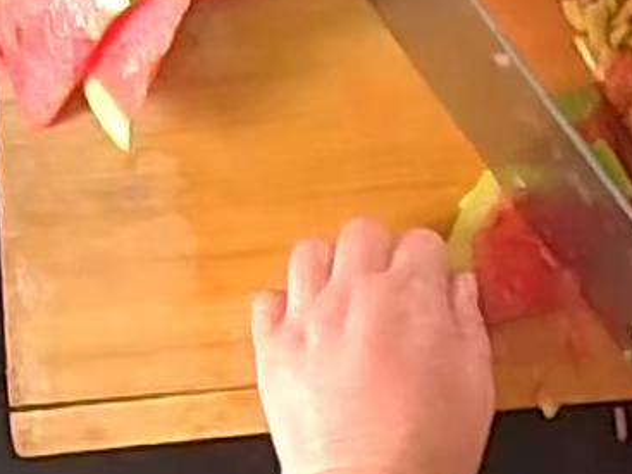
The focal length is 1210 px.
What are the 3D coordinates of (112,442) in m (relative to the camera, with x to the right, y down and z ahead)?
(-0.084, 0.085, 0.498)

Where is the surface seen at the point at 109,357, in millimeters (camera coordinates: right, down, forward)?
(-87, 51, 507)

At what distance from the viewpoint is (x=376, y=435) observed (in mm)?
430

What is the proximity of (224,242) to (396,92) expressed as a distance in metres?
0.10

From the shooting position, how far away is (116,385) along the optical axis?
504 millimetres

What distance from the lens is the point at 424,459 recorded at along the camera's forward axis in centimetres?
42.9

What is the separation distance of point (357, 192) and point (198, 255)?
7.2cm

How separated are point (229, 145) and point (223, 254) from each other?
0.153 feet

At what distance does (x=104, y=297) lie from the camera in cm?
51.2

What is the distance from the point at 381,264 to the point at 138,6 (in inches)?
5.57

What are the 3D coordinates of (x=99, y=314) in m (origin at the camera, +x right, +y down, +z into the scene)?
(-0.092, 0.033, 0.510)

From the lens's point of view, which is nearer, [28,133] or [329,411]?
[329,411]

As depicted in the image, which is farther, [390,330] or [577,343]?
[577,343]

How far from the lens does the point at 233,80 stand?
20.58 inches

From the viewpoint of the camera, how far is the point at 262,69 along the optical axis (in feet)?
1.71

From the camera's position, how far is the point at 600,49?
51.6 centimetres

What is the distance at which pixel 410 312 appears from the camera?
0.45m

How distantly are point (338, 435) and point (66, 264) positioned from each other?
15.0cm

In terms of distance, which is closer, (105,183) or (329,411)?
(329,411)

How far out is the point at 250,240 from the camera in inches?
20.33

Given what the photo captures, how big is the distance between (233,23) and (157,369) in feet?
0.50
